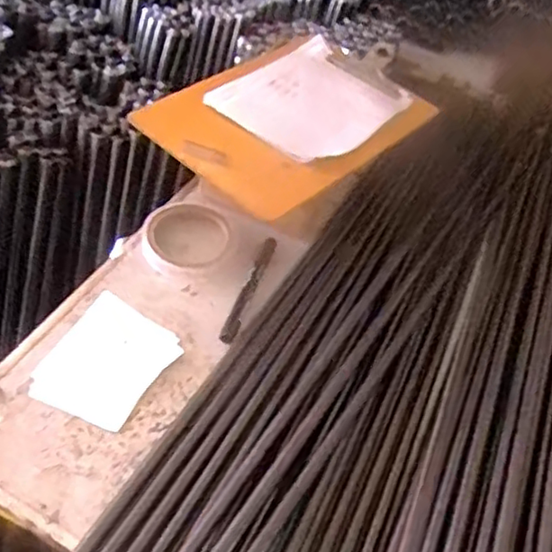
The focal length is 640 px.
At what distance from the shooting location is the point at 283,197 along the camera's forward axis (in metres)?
0.583

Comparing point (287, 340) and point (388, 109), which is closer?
point (287, 340)

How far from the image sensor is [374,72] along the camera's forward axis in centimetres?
73.2

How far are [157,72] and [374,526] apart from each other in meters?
0.723

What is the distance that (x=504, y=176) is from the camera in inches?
31.23

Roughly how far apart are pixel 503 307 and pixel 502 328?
1.13 inches

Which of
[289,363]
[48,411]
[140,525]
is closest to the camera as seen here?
[140,525]

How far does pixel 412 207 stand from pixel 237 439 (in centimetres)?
35.6

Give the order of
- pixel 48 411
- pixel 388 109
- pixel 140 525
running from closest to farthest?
pixel 140 525, pixel 48 411, pixel 388 109

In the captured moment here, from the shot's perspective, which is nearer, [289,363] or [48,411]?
[48,411]

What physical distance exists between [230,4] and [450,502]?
0.768 meters

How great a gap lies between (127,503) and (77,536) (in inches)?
1.58

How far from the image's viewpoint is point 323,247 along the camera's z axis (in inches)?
27.03

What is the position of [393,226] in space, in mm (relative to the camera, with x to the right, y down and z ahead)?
(131, -55, 713)

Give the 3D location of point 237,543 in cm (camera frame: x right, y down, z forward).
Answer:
(-2.7, 18.9, 45.4)

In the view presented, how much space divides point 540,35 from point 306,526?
824 mm

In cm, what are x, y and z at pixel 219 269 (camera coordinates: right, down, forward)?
(-5.8, -0.6, 65.4)

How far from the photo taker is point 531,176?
80.0 centimetres

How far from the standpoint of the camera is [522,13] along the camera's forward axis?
0.959 metres

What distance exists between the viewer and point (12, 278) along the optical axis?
0.891 m

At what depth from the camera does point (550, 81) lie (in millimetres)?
994

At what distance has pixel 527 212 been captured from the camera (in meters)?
0.751

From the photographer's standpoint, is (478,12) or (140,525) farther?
(478,12)
